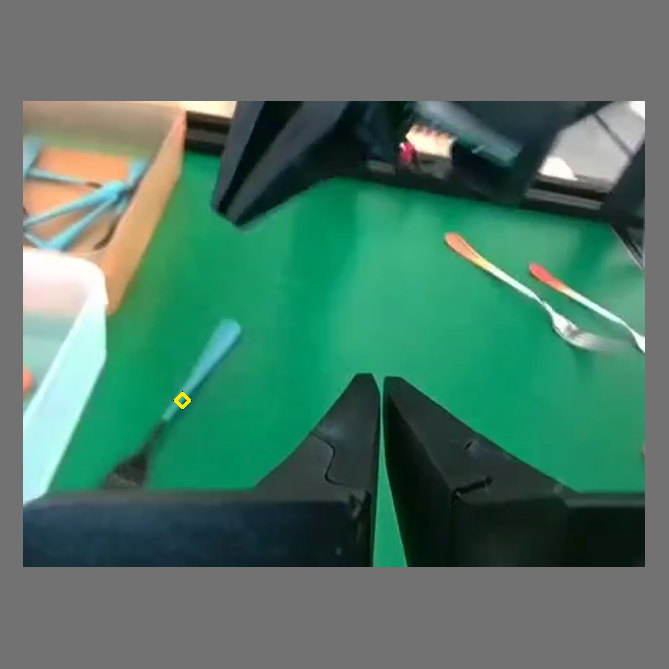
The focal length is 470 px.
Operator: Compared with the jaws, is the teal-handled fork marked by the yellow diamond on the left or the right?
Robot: left
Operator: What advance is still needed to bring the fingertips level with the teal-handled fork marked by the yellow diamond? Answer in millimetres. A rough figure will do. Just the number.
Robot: 168
